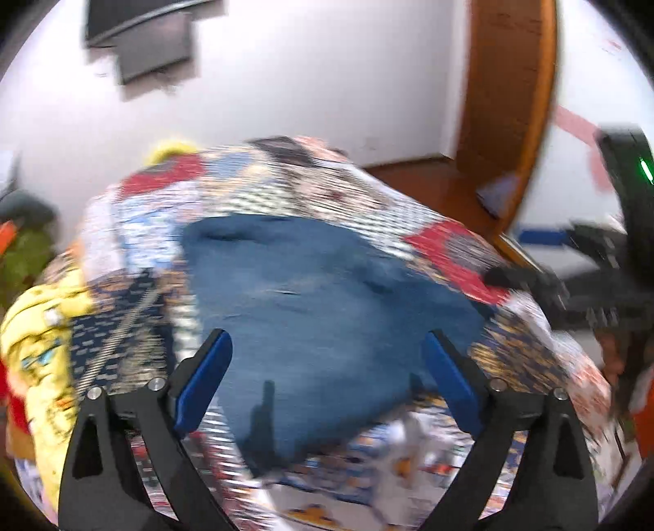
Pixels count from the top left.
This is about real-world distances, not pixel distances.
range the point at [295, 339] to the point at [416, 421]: 13 centimetres.
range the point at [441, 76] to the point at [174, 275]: 215 centimetres.
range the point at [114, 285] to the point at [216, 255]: 30 centimetres.
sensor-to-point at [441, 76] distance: 141 centimetres.
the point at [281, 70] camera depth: 101 centimetres.
